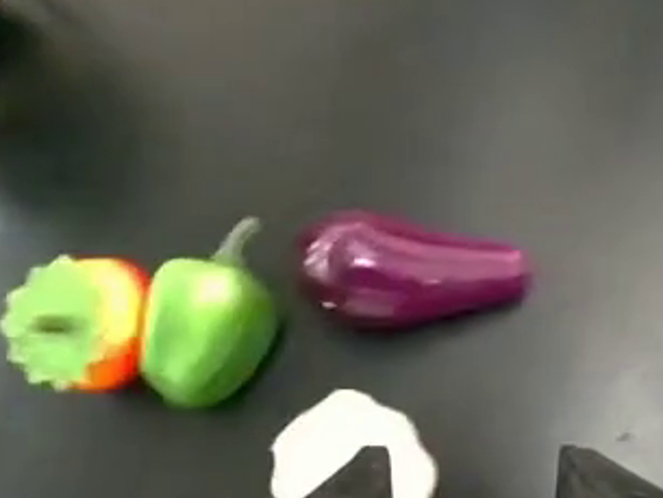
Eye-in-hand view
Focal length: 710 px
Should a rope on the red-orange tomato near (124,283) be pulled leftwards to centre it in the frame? no
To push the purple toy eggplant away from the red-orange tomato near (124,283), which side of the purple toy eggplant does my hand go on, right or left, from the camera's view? left
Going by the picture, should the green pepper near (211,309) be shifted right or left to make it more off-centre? left
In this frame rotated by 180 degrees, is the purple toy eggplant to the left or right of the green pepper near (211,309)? left
